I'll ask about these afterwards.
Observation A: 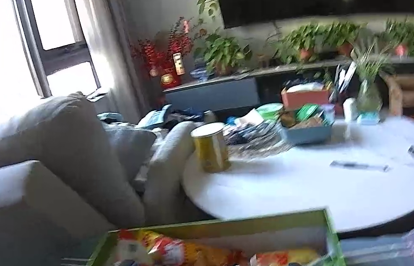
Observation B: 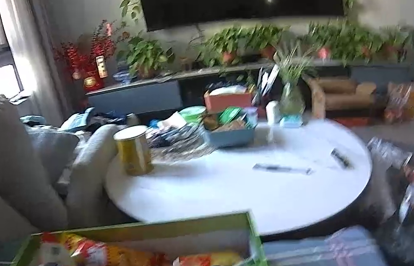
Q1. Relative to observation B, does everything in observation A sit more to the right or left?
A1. Right.

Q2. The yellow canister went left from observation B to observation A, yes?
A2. No.

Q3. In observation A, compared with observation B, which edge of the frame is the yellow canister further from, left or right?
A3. Left.

